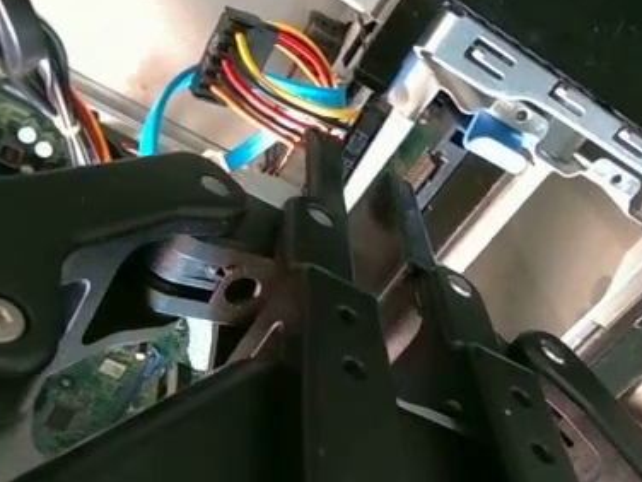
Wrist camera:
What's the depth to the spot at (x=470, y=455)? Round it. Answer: 9 cm
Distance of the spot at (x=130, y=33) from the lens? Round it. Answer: 31 cm
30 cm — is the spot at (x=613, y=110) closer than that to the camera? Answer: yes
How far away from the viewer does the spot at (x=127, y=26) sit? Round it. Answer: 31 cm
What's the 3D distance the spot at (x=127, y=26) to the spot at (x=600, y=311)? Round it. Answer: 24 cm
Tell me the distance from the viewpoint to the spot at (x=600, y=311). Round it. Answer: 20 cm
